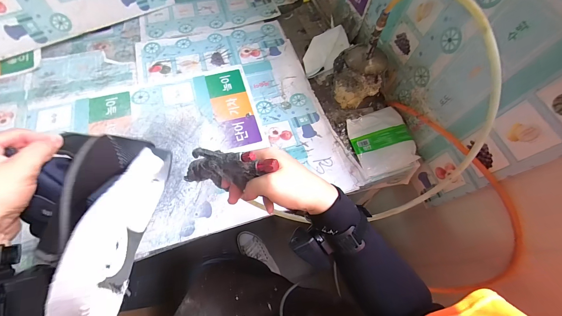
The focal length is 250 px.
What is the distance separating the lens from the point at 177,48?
0.655 m

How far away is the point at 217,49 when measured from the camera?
2.157 feet

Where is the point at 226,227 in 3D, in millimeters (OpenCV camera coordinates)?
(-98, 125, 451)

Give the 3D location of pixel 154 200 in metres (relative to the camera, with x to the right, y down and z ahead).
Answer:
(-0.216, 0.072, 0.424)

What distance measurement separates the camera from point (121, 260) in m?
0.320

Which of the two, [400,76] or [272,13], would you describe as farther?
[272,13]

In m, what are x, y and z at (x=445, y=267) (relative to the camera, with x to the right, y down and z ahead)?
(0.401, 0.267, 0.609)

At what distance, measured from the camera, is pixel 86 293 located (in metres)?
0.240

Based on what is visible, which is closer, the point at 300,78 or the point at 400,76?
the point at 400,76

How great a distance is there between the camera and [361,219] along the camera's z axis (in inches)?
12.56

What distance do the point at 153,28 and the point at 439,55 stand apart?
0.706m

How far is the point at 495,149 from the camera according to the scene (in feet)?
1.283

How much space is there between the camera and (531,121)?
339 mm

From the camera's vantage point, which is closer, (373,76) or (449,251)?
(373,76)

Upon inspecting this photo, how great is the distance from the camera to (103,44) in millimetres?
661

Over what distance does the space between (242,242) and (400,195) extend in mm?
735

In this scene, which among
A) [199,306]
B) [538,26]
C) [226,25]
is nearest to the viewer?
[538,26]

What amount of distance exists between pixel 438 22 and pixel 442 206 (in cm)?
36.8

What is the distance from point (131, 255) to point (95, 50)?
57.0 cm

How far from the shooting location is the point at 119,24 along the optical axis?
697mm

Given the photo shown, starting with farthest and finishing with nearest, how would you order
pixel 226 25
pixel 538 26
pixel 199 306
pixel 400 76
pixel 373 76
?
1. pixel 226 25
2. pixel 199 306
3. pixel 400 76
4. pixel 373 76
5. pixel 538 26

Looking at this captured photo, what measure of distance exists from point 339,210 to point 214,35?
0.609 m

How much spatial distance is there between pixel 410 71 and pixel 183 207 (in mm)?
524
